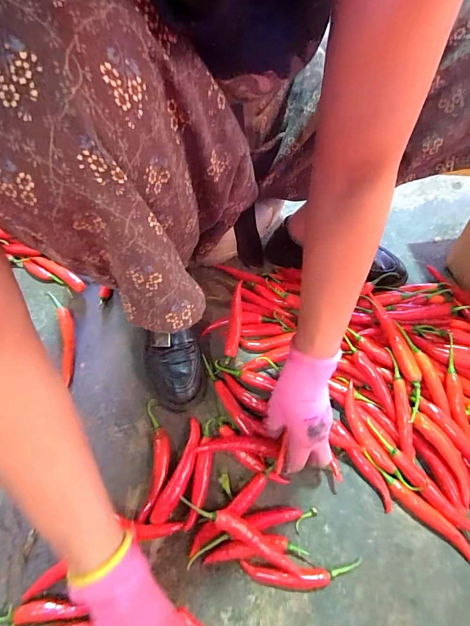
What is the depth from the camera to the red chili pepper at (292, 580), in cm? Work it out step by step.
Edge pixels: (240, 566), (359, 564)
True size parallel to the image plane ≈ 13.7 cm
Apparent size = √((359 - 240)² + (566 - 564)²) = 119 px
Focal length ≈ 350 px
Distance from the camera = focal length × true size / apparent size = 350 × 13.7 / 119 = 40.3 cm
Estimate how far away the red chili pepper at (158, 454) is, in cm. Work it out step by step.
Edge pixels: (153, 399), (143, 523)
True size parallel to the image plane ≈ 17.0 cm
Apparent size = √((153 - 143)² + (523 - 399)²) = 124 px
Distance from the camera = focal length × true size / apparent size = 350 × 17.0 / 124 = 48.0 cm
